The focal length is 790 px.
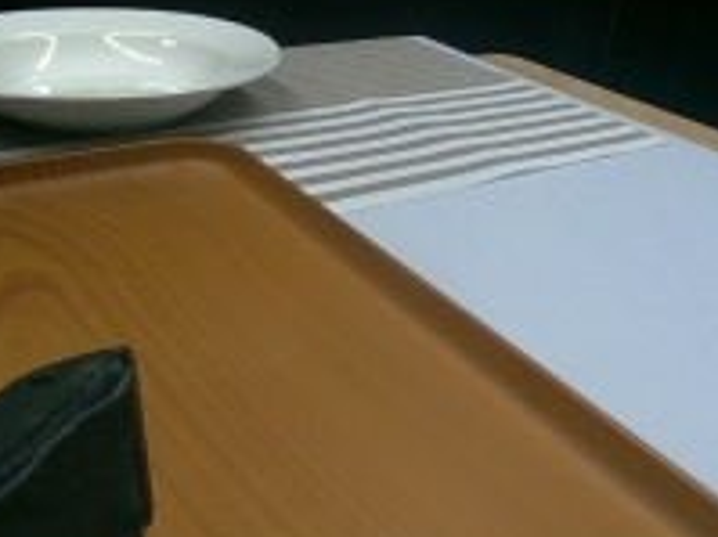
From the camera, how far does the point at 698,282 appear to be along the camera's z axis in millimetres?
325

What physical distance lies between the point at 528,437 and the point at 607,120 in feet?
1.142

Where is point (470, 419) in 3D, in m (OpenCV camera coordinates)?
(0.034, 0.046, 0.236)

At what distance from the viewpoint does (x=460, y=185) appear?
1.357 ft

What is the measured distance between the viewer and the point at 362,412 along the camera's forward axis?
0.239 m

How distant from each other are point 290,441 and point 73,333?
95 millimetres

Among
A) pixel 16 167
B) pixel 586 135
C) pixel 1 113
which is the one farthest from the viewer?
pixel 586 135

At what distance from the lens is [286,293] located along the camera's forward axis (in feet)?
0.990

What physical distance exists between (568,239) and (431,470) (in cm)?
17.8

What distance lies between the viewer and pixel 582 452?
0.723 feet

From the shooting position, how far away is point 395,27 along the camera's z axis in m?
1.034

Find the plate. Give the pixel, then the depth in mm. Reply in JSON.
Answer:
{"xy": [84, 63], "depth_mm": 537}

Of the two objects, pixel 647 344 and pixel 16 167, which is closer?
pixel 647 344

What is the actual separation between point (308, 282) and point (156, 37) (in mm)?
317

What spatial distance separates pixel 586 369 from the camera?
269 mm

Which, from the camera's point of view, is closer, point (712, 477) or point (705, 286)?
point (712, 477)

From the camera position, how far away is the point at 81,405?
7.2 centimetres

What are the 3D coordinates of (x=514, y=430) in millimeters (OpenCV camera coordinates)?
(47, 49, 231)
